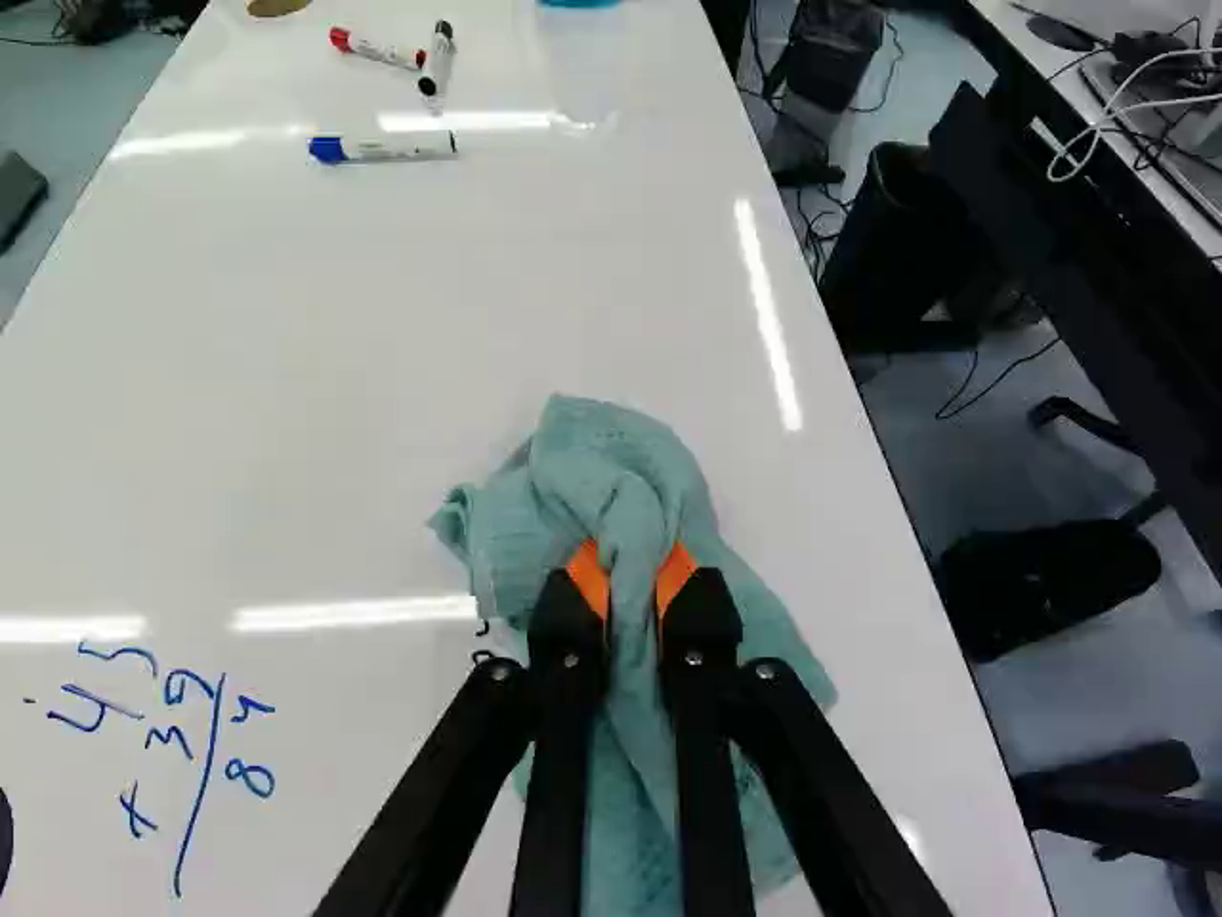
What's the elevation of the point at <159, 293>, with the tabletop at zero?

0.0 cm

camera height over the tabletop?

24.7 cm

